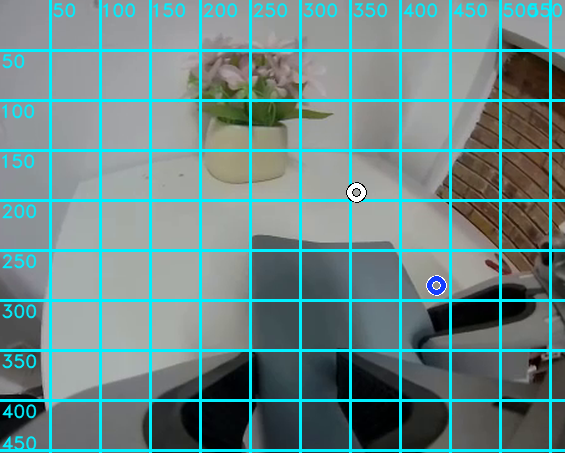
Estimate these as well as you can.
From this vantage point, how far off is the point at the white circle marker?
The depth is 33 cm.

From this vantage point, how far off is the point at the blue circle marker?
18 cm, roughly.

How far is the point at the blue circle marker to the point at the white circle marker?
I get 21 cm.

